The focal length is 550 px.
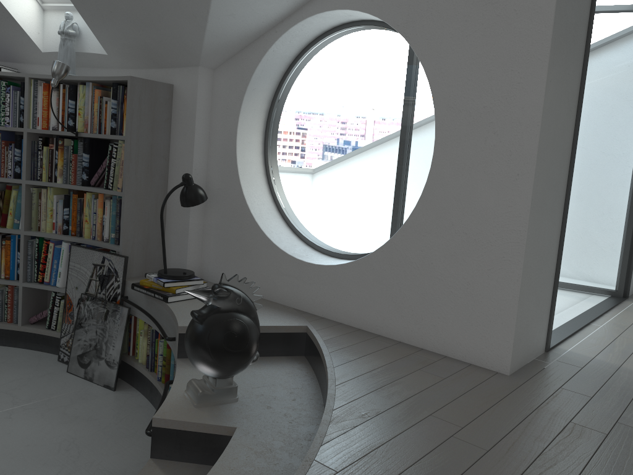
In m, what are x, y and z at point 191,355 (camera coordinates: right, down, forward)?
(-0.52, 0.57, 2.31)

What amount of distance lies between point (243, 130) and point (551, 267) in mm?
2094

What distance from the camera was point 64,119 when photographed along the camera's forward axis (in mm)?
3977

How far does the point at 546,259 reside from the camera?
273 cm

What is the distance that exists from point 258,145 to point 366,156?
1971 centimetres

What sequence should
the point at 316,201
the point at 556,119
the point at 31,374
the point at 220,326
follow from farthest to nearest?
the point at 316,201 → the point at 31,374 → the point at 556,119 → the point at 220,326

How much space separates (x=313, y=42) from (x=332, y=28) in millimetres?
168

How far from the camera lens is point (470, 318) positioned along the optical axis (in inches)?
104

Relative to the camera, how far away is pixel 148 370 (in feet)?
11.6

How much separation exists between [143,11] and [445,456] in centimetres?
301

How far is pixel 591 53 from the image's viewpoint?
23865mm

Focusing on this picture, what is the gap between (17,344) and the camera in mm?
4172

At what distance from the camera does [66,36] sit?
3952 mm

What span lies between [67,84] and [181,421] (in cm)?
308

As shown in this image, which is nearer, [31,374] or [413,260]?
[413,260]

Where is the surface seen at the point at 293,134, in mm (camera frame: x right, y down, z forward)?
(-1365, -5233, 33156)

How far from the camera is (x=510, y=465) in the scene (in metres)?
1.73

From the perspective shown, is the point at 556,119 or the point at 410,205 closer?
the point at 556,119

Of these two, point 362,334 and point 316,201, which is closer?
point 362,334

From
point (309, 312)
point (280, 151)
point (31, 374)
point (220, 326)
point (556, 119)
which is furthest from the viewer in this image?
point (280, 151)

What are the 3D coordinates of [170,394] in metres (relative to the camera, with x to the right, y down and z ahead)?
(-0.65, 0.77, 2.43)

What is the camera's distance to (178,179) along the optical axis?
3.87 meters

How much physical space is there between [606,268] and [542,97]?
24849mm
